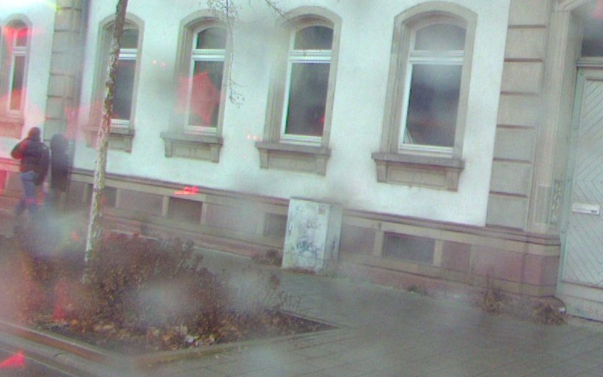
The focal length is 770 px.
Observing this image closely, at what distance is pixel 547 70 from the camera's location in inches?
375

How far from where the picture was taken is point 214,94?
13.5 m

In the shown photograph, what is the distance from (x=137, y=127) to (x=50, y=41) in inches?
127

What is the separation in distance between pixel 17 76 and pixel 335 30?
30.3 ft

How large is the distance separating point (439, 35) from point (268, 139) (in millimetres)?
3396

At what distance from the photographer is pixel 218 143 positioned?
13523 mm

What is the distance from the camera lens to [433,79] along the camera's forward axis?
35.8 feet

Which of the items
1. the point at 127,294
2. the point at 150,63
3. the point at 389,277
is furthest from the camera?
the point at 150,63

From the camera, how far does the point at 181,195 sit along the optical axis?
14.1m

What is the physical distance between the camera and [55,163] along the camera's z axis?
13.5 metres

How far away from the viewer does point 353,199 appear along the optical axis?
1161 cm

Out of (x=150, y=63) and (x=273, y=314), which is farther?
(x=150, y=63)

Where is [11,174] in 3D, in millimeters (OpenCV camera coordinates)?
(-5876, -280, 17578)

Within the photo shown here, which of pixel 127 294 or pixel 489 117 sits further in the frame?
pixel 489 117

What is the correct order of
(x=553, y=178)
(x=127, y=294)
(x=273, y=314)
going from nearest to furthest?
(x=273, y=314) < (x=127, y=294) < (x=553, y=178)

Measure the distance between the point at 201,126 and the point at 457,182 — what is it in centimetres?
558

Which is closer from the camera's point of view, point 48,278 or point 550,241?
point 48,278

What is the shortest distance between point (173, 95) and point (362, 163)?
4.53 m

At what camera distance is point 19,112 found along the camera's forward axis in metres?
18.0

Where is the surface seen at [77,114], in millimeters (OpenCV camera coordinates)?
(-4279, -1388, 16419)

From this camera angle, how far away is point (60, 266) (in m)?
7.52

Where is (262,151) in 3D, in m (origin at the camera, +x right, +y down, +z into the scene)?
(-0.57, -0.57, 12.79)

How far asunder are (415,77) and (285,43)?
2.49 metres
